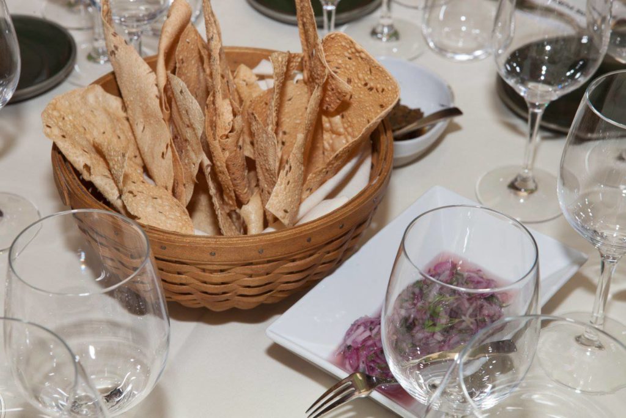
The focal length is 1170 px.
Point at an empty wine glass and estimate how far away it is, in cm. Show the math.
Pixel: (452, 288)
Opposite edges: (392, 373), (507, 216)
Size in the image = √((507 - 392)² + (373 - 216)²) = 195 px
Actual size ≈ 11.8 cm
Depth = focal length × actual size / size in the image = 1170 × 11.8 / 195 = 70.8 cm
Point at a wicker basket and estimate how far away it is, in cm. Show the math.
Pixel: (247, 256)
Opposite edges: (64, 203), (360, 235)
Size in the image = √((360 - 64)² + (235 - 203)²) = 298 px
Actual size ≈ 20.9 cm
Depth = focal length × actual size / size in the image = 1170 × 20.9 / 298 = 82.1 cm
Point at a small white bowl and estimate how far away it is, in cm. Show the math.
Pixel: (420, 98)
Opposite edges: (416, 64), (419, 155)
Size in the image = √((419 - 416)² + (155 - 64)²) = 91 px
Actual size ≈ 8.3 cm
Depth = focal length × actual size / size in the image = 1170 × 8.3 / 91 = 106.7 cm
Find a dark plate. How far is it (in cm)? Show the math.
Pixel: (42, 55)
Opposite edges: (39, 95), (44, 20)
Size in the image = √((44 - 39)² + (95 - 20)²) = 75 px
Actual size ≈ 7.2 cm
Depth = focal length × actual size / size in the image = 1170 × 7.2 / 75 = 112.3 cm
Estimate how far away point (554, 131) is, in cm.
106.4
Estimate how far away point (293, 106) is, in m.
0.90
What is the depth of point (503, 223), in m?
0.75
